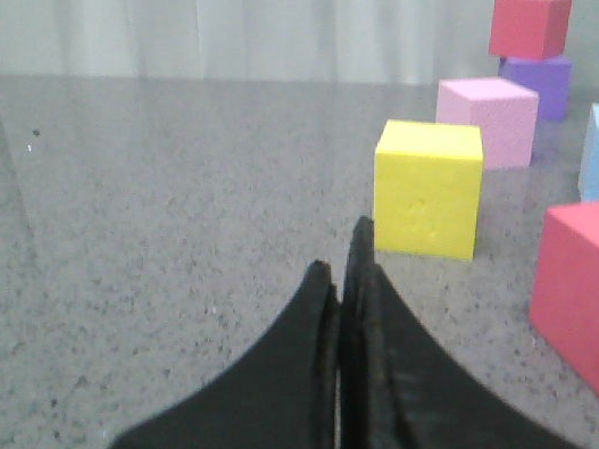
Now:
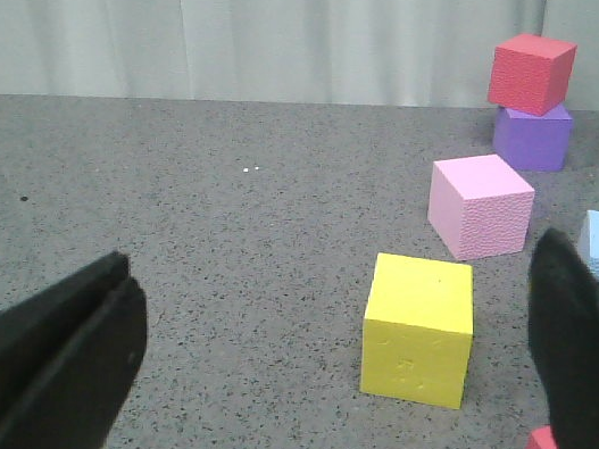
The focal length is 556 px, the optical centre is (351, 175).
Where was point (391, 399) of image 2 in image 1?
[403, 253]
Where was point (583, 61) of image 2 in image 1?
[579, 36]
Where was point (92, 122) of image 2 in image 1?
[105, 93]
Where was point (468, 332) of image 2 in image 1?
[478, 159]
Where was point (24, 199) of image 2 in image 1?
[37, 136]
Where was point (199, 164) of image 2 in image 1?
[208, 117]
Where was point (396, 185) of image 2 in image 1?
hidden
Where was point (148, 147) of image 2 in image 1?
[159, 107]
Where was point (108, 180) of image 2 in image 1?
[119, 125]
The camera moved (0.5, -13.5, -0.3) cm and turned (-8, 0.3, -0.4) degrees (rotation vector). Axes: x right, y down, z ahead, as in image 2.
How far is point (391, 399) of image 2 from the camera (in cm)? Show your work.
Match in image 1: (403, 253)
Lens distortion: small
With the camera's turn undone = (403, 253) rotated by (8, -0.3, 0.4) degrees = (399, 175)
Parallax in y = 175 - 399 = -224 px
Pixels from centre = 175 - 175 = 0 px
Depth = (focal length × move down - pixels from centre × move ahead) / parallax = (556 × (-13.5) - 0 × (-0.3)) / (-224) = (-7506 - 0) / (-224) = -7506 / (-224) = 33.5 cm
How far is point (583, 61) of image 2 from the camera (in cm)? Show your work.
Match in image 1: (579, 36)
Lens distortion: small
With the camera's turn undone = (579, 36) rotated by (8, -0.3, 0.4) degrees = (587, -48)
Parallax in y = -48 - 61 = -109 px
Pixels from centre = -48 - 175 = -223 px
Depth = (focal length × move down - pixels from centre × move ahead) / parallax = (556 × (-13.5) - (-223) × (-0.3)) / (-109) = (-7506 - 66.9) / (-109) = -7572.9 / (-109) = 69.5 cm
